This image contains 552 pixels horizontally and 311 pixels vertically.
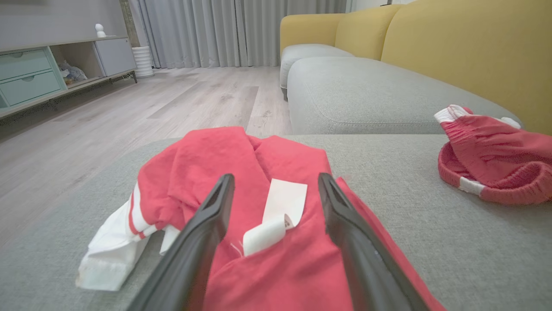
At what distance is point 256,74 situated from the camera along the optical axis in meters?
2.66

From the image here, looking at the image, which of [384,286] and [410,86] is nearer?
[384,286]

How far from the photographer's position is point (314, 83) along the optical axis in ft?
2.53

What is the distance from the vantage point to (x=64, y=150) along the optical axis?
110.0 cm

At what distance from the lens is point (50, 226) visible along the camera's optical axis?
20.6 cm

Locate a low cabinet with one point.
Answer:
[30, 77]

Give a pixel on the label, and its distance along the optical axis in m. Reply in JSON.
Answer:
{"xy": [282, 203], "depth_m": 0.137}

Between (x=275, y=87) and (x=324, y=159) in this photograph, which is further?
(x=275, y=87)

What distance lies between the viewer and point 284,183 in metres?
0.14

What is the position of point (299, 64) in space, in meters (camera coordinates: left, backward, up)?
(-0.132, -1.212, 0.581)

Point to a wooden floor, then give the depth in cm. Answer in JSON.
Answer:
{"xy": [108, 116], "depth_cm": 151.5}

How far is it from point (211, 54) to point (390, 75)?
3170mm

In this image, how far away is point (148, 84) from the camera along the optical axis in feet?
7.64

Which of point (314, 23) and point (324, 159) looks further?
point (314, 23)

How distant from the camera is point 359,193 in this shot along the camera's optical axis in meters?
0.20

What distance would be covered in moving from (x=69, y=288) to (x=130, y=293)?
0.174 feet

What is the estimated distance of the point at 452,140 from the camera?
0.19 meters

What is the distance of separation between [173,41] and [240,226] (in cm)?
385.7

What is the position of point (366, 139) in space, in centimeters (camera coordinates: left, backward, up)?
(-14.3, -33.1, 4.0)

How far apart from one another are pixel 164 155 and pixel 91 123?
1736 millimetres
